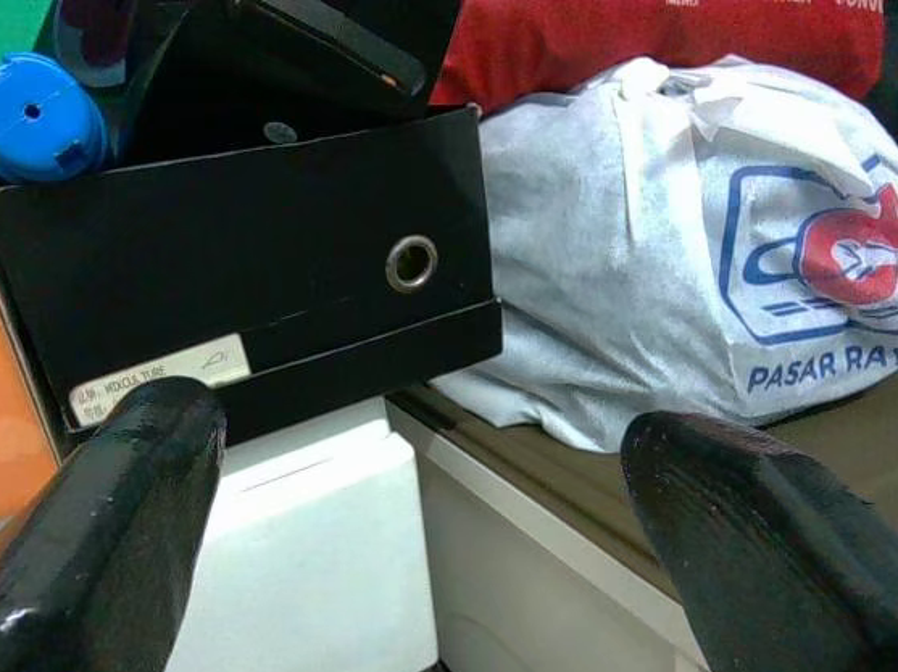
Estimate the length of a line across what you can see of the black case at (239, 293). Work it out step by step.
Real size ≈ 20.2 cm
Edge pixels: (18, 331), (488, 252)
Size in pixels = sqrt((488 - 18)^2 + (331 - 252)^2) = 477 px
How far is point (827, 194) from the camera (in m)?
0.35
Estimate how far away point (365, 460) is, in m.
0.33
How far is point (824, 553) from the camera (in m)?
0.06
